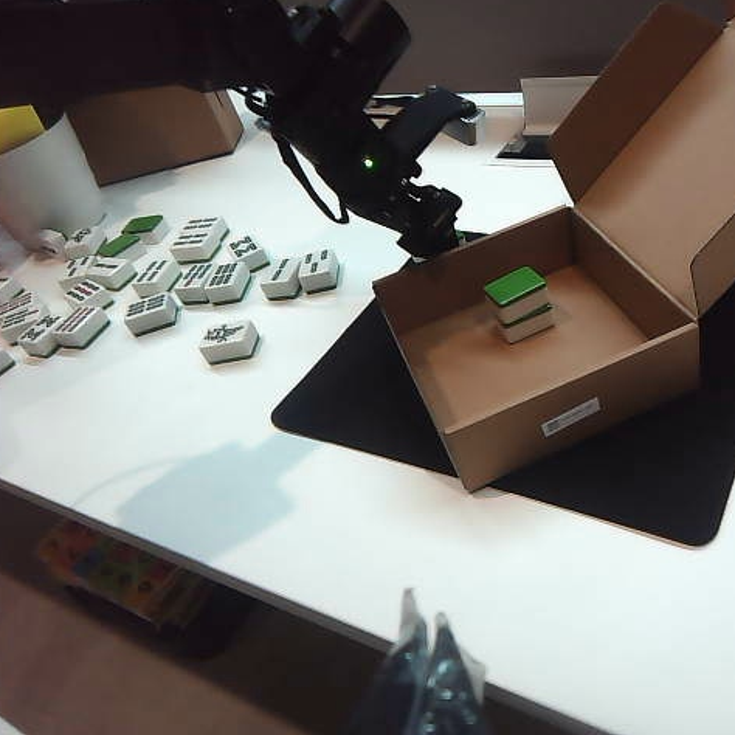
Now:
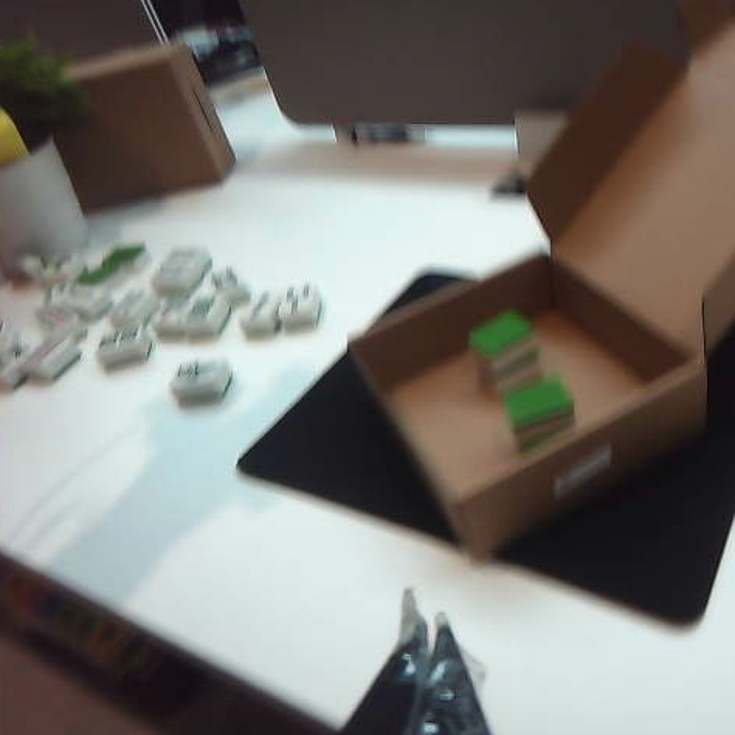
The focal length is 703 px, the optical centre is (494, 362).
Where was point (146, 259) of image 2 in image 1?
[164, 230]
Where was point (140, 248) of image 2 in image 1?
[157, 220]
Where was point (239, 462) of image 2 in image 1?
[274, 412]
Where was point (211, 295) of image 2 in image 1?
[232, 262]
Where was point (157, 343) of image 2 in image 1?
[182, 309]
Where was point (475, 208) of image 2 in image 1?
[486, 169]
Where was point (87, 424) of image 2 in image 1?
[122, 387]
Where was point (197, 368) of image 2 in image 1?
[225, 330]
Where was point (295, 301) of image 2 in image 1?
[314, 263]
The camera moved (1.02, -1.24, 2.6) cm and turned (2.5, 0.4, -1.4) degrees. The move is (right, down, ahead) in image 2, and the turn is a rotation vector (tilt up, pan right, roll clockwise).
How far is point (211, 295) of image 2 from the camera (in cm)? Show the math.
In image 1: (232, 262)
Lens distortion: small
With the camera's turn undone = (232, 262) rotated by (-2.5, -0.4, 1.4) degrees = (230, 287)
Shift in x = 230 − 211 = 19 px
Pixels from centre = 230 − 494 = -264 px
Depth = (focal length × move right − pixels from centre × move ahead) / shift = (703 × 1.02 − (-264) × 2.6) / 19 = (717.06 − (-686.4)) / 19 = 1403.46 / 19 = 73.9 cm
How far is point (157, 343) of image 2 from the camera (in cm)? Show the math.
In image 1: (182, 309)
Lens distortion: small
With the camera's turn undone = (182, 309) rotated by (-2.5, -0.4, 1.4) degrees = (178, 332)
Shift in x = 178 − 157 = 21 px
Pixels from centre = 178 − 494 = -316 px
Depth = (focal length × move right − pixels from centre × move ahead) / shift = (703 × 1.02 − (-316) × 2.6) / 21 = (717.06 − (-821.6)) / 21 = 1538.66 / 21 = 73.3 cm
